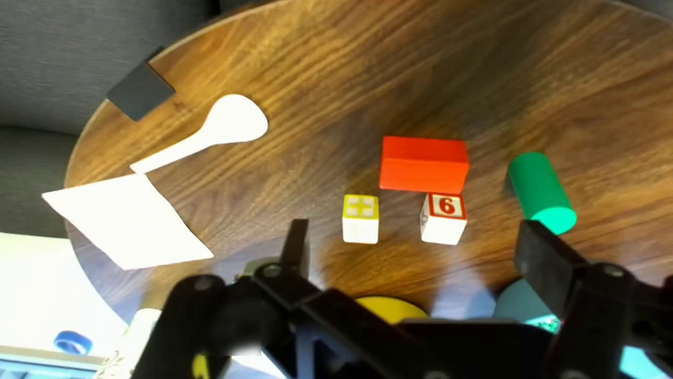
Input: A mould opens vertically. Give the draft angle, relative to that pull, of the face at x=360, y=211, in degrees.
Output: 1 degree.
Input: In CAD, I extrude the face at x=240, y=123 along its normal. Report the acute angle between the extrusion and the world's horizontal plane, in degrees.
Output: 89 degrees.
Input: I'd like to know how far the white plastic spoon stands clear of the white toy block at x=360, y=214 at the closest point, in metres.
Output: 0.089 m.
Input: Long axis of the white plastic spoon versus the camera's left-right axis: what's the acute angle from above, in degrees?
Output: 34 degrees.
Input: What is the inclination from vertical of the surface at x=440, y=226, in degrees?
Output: 85 degrees.
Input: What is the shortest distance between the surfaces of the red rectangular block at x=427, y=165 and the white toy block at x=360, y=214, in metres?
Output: 0.038 m.
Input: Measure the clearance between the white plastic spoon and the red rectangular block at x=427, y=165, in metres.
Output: 0.085 m.
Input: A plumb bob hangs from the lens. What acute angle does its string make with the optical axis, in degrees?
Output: 44 degrees.
